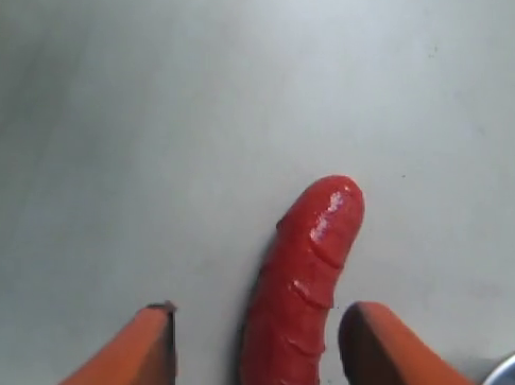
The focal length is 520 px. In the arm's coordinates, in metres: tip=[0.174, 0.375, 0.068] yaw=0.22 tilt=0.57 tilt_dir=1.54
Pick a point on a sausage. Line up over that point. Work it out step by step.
Sausage: at (284, 345)
Spot straight below the gripper: (230, 326)
Offset right in the picture ≈ 0.014 m
Offset up in the picture ≈ -0.004 m
Picture right, in the arm's axes = (cos(yaw), sin(yaw)) = (cos(0.22), sin(0.22)) = (0.976, 0.218)
Picture up, in the arm's axes = (-sin(yaw), cos(yaw)) = (-0.218, 0.976)
Move = offset right × picture right + offset up × picture up = 0.014 × (0.976, 0.218) + (-0.004) × (-0.218, 0.976) = (0.015, -0.001) m
Target = tip + move = (0.174, 0.375) + (0.015, -0.001) = (0.189, 0.374) m
Length of the move = √(0.015² + (-0.001)²) = 0.015 m
Lined up before moving (within 0.02 m)? 0.015 < 0.02, so yes
